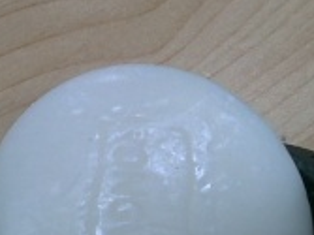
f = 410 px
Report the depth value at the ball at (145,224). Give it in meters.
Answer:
0.06
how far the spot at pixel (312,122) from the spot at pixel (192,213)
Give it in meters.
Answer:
0.08
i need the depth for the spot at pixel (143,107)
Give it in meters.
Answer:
0.08
